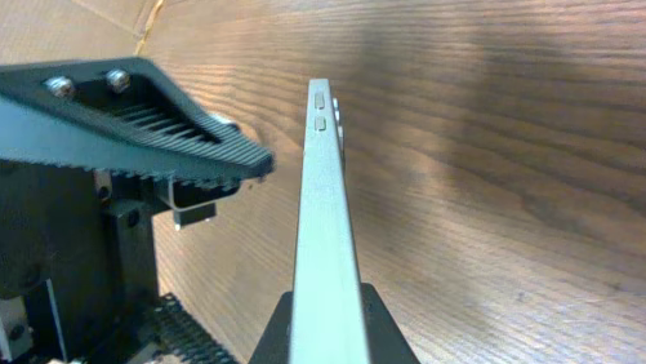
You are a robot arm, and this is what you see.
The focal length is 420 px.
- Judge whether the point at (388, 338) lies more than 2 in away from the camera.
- yes
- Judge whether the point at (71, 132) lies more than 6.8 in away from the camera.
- no
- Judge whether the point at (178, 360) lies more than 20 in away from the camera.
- no
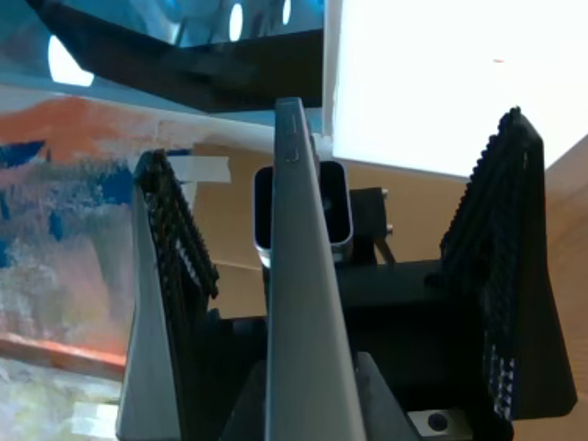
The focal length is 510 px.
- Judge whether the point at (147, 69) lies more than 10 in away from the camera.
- yes
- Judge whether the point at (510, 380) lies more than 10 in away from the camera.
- no
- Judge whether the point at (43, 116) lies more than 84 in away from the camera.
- no
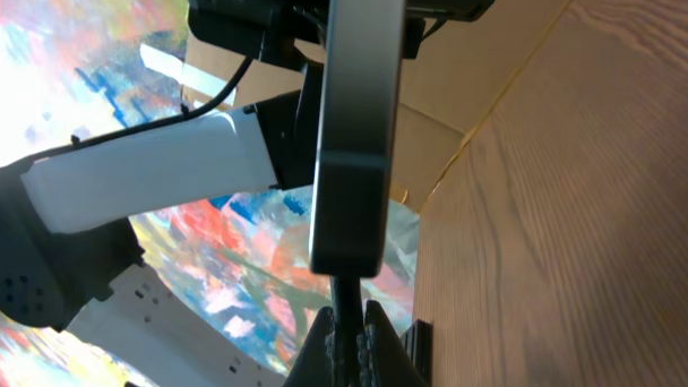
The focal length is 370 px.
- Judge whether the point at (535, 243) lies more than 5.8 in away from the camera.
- yes
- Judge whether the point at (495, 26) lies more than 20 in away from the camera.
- yes
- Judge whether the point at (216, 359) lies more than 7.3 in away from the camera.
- yes
